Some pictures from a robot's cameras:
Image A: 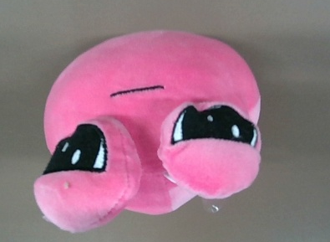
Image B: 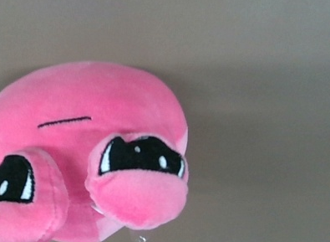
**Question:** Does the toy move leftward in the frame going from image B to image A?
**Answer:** No.

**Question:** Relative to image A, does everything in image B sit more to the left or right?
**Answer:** Left.

